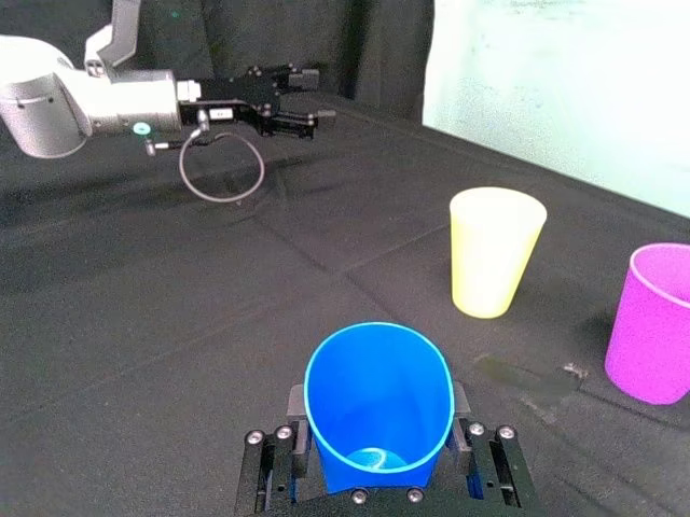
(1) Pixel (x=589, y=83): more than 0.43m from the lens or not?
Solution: Yes.
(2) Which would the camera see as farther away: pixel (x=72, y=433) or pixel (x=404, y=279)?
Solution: Pixel (x=404, y=279).
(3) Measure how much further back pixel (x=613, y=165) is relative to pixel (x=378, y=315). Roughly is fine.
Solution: Approximately 0.39m.
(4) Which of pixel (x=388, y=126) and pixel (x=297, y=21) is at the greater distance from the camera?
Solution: Pixel (x=297, y=21).
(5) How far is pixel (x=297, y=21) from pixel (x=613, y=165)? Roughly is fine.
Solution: Approximately 0.63m.
